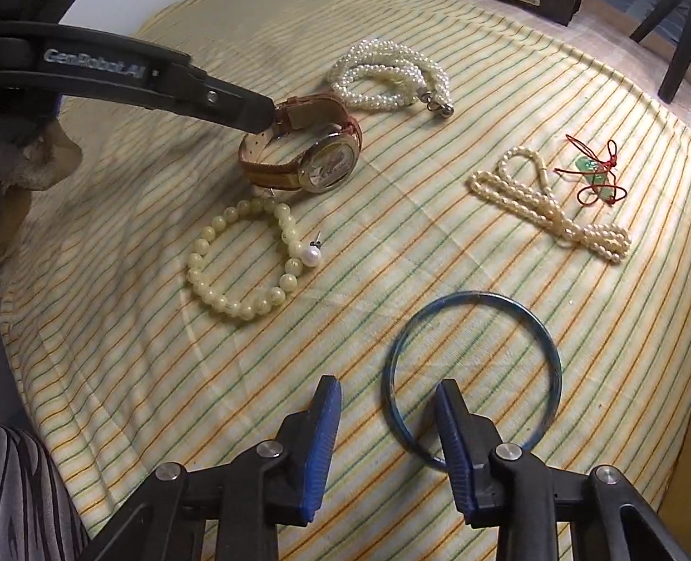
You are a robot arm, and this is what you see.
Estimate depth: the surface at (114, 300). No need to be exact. About 163 millimetres
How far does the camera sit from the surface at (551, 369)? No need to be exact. About 116 millimetres
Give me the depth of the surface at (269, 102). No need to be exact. About 147 millimetres
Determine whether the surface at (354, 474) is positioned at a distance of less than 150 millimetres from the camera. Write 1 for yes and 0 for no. 1
